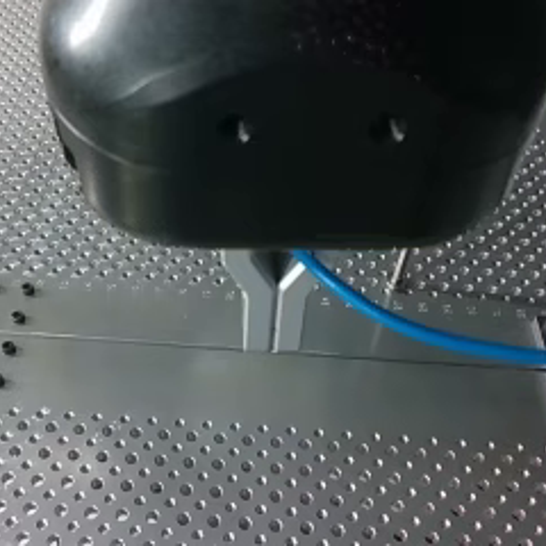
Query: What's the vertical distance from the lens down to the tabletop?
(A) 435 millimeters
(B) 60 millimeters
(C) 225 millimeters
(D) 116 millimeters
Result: (A)
